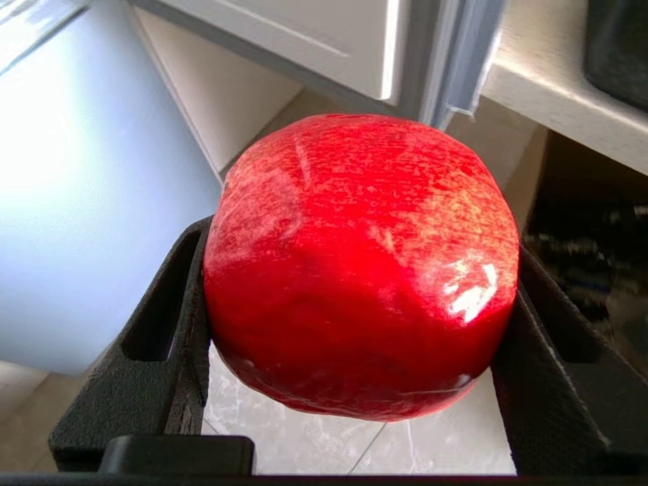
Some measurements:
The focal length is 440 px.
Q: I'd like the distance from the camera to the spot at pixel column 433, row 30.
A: around 29.3 cm
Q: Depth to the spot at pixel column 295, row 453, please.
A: around 103.8 cm
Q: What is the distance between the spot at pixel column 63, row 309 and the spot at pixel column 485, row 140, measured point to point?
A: around 123.0 cm
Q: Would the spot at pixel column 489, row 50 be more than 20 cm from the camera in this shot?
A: yes
